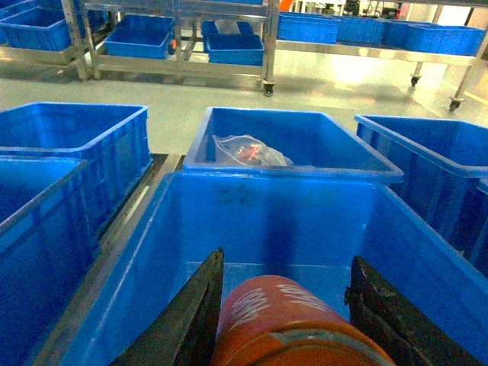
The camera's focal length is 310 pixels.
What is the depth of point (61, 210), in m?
0.40
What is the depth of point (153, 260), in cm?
32.5
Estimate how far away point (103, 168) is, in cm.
57.2
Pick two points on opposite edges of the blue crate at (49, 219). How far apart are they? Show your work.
Physical span ~ 23.8 cm
Edge pixels: (49, 158), (49, 330)
Apparent span = 330 - 158 = 172 px
